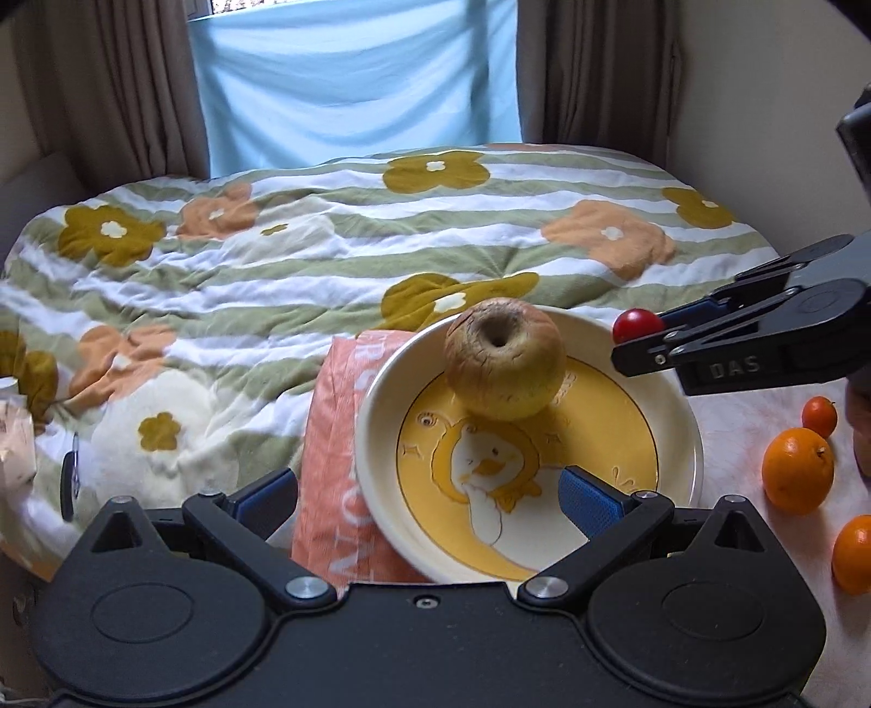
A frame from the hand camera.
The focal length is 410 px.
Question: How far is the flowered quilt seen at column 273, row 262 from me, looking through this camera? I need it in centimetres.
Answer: 74.5 cm

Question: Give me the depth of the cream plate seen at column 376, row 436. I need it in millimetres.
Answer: 228 mm

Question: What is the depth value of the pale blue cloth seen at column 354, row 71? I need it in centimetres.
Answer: 106.1 cm

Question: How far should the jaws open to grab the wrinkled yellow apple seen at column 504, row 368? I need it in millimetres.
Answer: 67 mm

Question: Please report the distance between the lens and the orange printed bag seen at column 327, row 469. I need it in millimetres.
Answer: 231 mm

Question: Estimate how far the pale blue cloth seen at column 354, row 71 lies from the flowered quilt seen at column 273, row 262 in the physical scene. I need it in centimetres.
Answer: 86.7 cm

